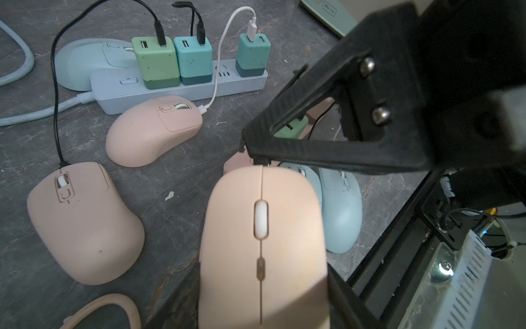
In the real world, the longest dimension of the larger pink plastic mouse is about 11 centimetres.
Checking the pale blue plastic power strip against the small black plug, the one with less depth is the small black plug.
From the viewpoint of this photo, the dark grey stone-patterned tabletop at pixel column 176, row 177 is 22 centimetres away.
